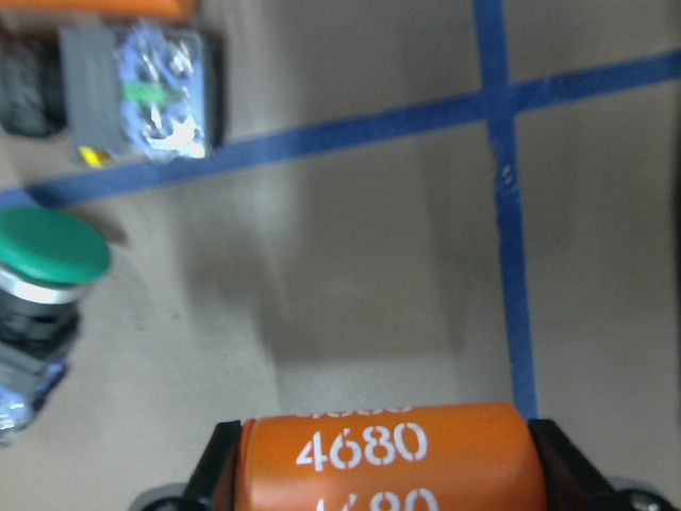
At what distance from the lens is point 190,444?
0.688 feet

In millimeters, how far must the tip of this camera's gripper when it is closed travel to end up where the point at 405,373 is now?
49

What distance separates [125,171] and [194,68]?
5.5 cm

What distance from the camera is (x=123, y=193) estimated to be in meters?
0.178

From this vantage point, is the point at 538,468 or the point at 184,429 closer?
the point at 538,468

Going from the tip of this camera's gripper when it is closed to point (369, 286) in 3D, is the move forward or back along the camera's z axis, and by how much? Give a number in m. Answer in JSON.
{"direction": "forward", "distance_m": 0.034}

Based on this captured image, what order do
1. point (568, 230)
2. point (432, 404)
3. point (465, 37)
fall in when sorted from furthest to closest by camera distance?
point (432, 404) > point (568, 230) > point (465, 37)

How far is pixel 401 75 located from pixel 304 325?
0.101 m

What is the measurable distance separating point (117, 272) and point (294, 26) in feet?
0.361

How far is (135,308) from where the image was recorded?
191 mm

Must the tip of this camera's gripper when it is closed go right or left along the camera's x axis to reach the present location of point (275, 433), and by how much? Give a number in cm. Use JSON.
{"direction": "left", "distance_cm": 3.1}

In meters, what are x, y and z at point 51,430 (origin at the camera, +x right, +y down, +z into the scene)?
(-0.121, 0.072, 0.204)

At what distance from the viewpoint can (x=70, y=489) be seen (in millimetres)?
213

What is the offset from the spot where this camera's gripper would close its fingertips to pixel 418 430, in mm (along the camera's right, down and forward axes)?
(8, -9, -23)

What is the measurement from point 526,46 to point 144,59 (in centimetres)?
12.5

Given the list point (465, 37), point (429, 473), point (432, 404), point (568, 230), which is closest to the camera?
point (429, 473)

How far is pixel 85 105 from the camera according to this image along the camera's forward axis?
0.140 m

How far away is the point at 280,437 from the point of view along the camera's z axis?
13.6 cm

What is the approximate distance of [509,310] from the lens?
0.200m

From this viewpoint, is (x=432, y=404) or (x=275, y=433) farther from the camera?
(x=432, y=404)

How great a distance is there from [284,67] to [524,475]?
145 millimetres

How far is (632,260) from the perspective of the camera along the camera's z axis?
196mm

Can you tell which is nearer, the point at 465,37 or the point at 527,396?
the point at 465,37

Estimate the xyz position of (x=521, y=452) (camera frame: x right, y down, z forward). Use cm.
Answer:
(4.8, 5.2, 13.2)

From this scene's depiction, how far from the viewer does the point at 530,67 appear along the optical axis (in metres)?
0.173

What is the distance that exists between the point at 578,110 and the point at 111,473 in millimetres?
238

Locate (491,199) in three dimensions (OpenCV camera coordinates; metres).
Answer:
(0.056, -0.022, 0.187)
